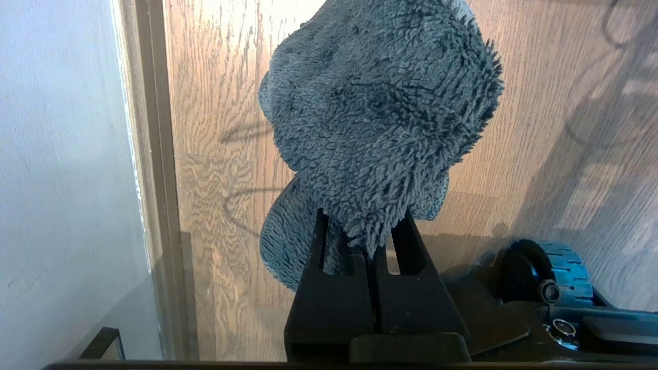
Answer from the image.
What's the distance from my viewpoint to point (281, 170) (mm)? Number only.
523

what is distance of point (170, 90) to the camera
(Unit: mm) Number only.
467

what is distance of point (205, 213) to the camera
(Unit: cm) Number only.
56.0

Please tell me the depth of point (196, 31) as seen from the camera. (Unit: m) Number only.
0.430

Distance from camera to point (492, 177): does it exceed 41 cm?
Yep

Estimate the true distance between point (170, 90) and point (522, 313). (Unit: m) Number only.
0.538

